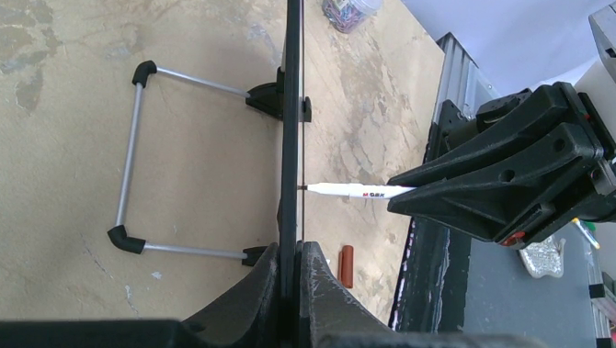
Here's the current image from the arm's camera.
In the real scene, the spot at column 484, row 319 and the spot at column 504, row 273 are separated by 106 mm, point to point.
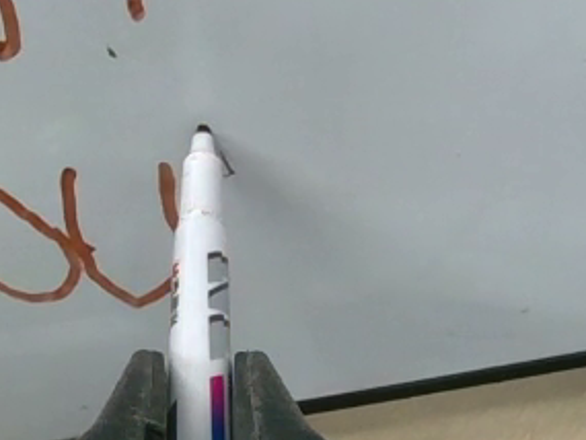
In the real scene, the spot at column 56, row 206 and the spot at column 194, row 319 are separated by 74 mm, point to point.
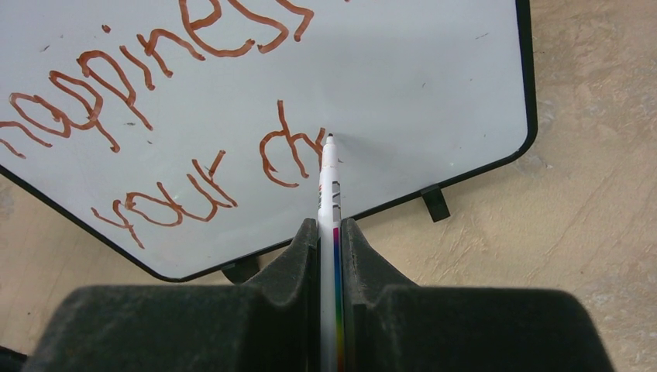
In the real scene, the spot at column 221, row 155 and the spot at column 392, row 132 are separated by 102 mm, point to point.
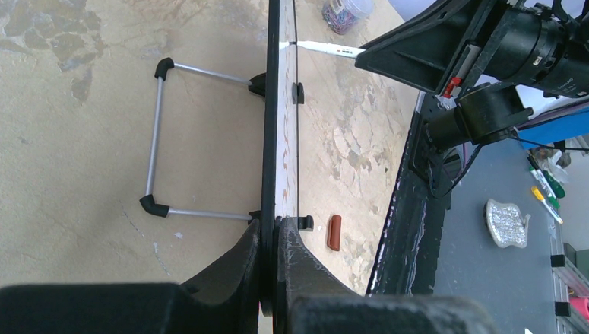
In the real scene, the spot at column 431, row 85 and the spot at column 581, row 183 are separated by 962 mm, point to point.
